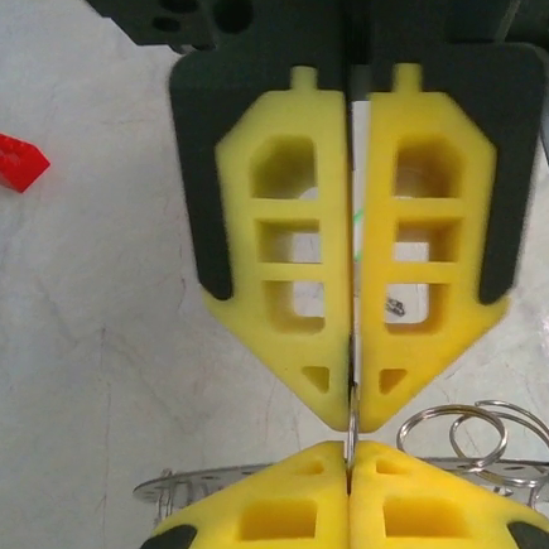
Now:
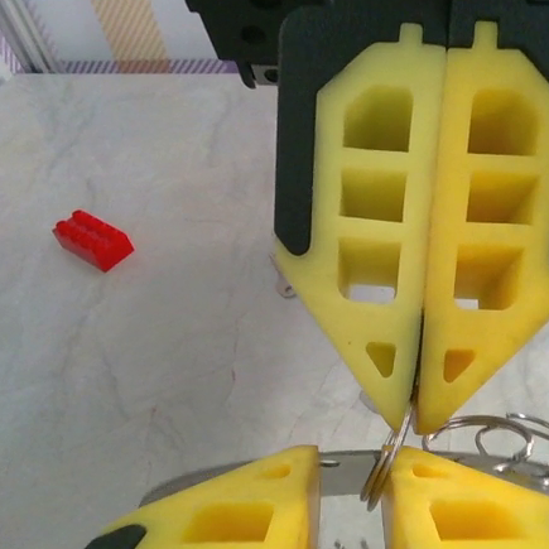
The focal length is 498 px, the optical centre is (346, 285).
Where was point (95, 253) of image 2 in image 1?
[4, 172]
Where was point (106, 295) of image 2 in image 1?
[28, 218]
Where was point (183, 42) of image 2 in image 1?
out of view
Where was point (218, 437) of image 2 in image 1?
[177, 347]
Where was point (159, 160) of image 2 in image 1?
[61, 59]
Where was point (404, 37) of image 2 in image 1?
moved
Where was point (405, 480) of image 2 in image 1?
on the gripper
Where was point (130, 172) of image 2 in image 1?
[29, 76]
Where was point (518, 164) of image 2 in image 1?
moved
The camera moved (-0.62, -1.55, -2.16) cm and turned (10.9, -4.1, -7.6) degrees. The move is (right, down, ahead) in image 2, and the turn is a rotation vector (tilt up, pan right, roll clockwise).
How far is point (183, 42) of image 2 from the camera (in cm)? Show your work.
Same point in image 1: out of view, so can't triangulate
Depth ≈ 70.8 cm
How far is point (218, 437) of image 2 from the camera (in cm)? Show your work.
Same point in image 1: (177, 347)
Lens distortion: small
Corrected for the turn = (177, 347) rotated by (-10.9, 4.1, 7.6) degrees = (197, 423)
Shift in x = 197 - 218 = -21 px
Pixels from centre = 197 - 346 = -149 px
Depth = (focal length · move right - pixels from centre · move ahead) / shift = (498 · (-0.62) - (-149) · (-2.16)) / (-21) = (-308.76 - 321.84) / (-21) = -630.6 / (-21) = 30.0 cm
